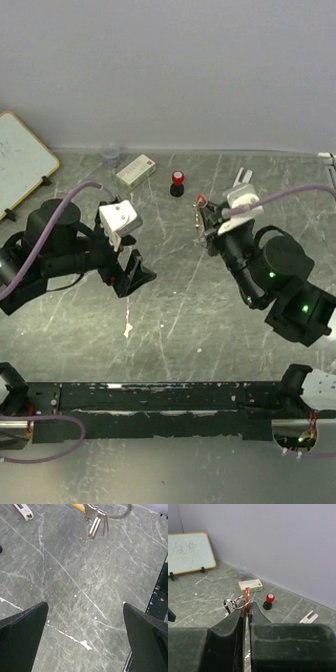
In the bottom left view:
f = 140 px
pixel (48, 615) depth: 42.2 cm.
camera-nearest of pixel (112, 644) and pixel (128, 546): Pixel (112, 644).
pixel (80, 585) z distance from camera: 45.6 cm.
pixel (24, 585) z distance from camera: 45.2 cm.
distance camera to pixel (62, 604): 43.4 cm.
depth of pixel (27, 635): 10.6 cm.
